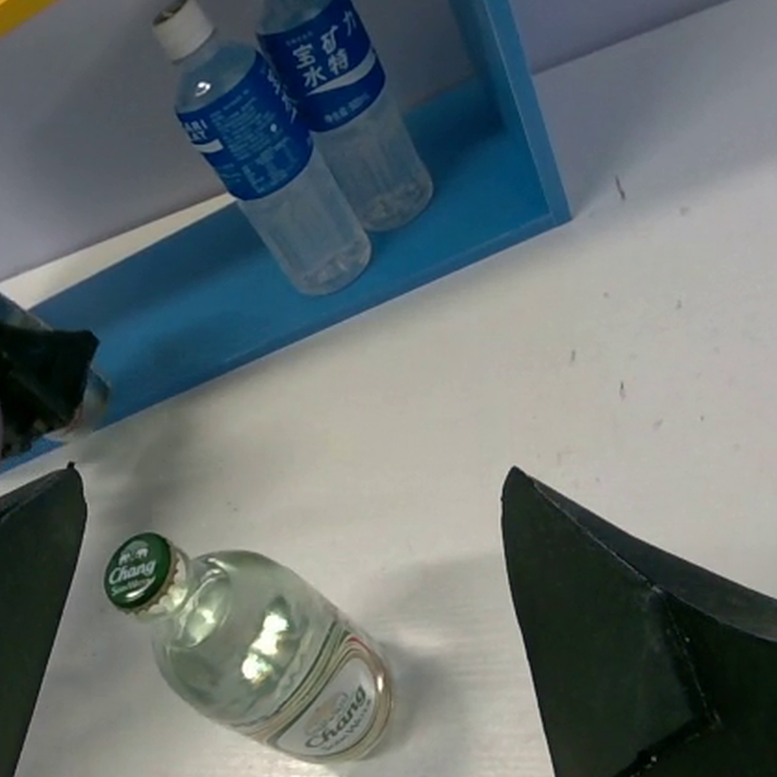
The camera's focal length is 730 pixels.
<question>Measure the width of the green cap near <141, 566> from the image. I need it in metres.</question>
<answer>Around 0.03 m, I'd say.</answer>
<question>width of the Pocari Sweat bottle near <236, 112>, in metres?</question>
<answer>Approximately 0.06 m.</answer>
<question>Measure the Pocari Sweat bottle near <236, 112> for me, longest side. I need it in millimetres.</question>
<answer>About 208 mm.</answer>
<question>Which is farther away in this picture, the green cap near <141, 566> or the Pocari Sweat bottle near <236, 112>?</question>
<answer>The Pocari Sweat bottle is more distant.</answer>
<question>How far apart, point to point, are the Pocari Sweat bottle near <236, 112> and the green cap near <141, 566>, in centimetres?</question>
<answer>My estimate is 28 cm.</answer>
